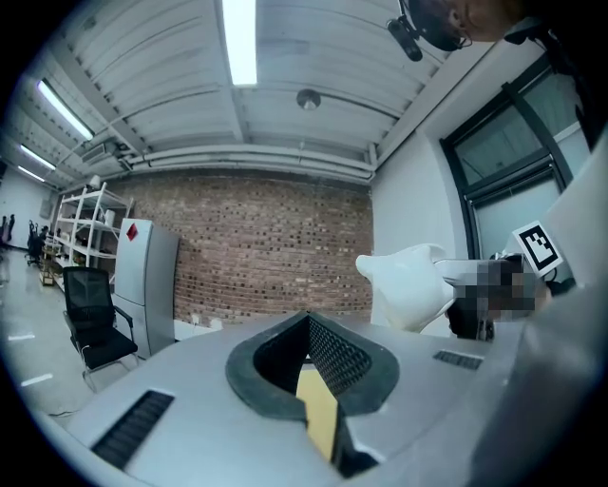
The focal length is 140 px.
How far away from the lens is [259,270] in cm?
161.0

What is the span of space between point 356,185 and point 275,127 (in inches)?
54.15

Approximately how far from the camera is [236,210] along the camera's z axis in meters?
1.68

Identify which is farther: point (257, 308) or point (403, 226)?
point (257, 308)

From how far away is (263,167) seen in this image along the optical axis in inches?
70.35

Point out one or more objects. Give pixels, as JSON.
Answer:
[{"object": "soap dish", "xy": [408, 284]}]

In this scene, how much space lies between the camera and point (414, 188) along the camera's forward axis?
47.79 inches

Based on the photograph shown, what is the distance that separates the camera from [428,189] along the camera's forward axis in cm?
103.8

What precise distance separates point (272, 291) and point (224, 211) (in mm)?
1154

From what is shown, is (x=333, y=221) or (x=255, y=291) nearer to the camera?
(x=255, y=291)

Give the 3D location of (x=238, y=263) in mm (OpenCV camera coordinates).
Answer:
(-776, 252, 1584)

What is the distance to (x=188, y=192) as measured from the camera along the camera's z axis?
5.299 ft

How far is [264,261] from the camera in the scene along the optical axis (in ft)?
5.37

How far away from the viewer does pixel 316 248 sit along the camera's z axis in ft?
5.76

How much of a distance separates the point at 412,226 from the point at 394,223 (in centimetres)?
28.2

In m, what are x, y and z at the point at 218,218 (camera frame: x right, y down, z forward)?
(-1.096, -0.306, 1.631)

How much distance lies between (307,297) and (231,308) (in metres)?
0.91
